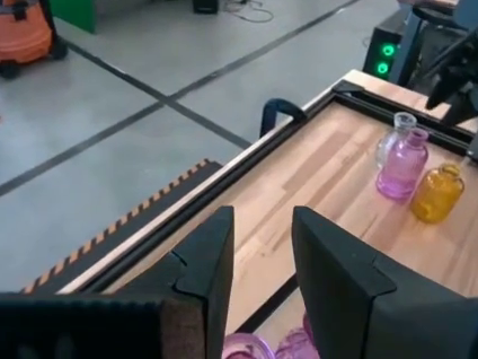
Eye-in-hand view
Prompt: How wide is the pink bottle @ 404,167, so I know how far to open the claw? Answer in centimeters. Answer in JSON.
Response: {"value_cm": 6.0}

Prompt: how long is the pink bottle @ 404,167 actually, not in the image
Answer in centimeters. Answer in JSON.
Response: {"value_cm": 13.2}

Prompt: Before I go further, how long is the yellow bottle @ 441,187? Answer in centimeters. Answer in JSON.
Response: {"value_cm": 10.5}

